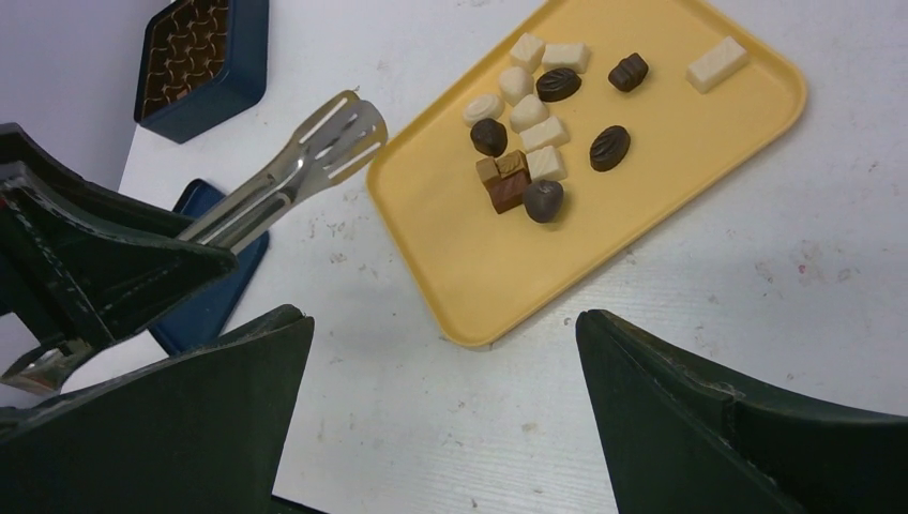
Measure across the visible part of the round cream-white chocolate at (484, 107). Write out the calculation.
Actual size ≈ 3.7 cm
Endpoints: (463, 115), (502, 102)
Size in the image = sqrt((502 - 463)^2 + (115 - 102)^2) = 41 px
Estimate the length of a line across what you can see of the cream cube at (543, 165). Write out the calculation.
Actual size ≈ 2.6 cm
Endpoints: (529, 169), (563, 160)
Size in the image = sqrt((563 - 529)^2 + (169 - 160)^2) = 35 px
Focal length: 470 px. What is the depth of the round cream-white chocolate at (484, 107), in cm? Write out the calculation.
Distance = focal length * actual size / size in the image = 470 * 3.7 / 41 = 42.4 cm
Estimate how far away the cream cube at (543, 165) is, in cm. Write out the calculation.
Distance = focal length * actual size / size in the image = 470 * 2.6 / 35 = 34.9 cm
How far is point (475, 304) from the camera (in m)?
0.377
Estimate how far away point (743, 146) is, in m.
0.312
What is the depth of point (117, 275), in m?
0.239
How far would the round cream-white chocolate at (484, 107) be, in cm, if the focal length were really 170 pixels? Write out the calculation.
Distance = focal length * actual size / size in the image = 170 * 3.7 / 41 = 15.3 cm
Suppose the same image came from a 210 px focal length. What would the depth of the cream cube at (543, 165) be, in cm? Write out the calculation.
Distance = focal length * actual size / size in the image = 210 * 2.6 / 35 = 15.6 cm
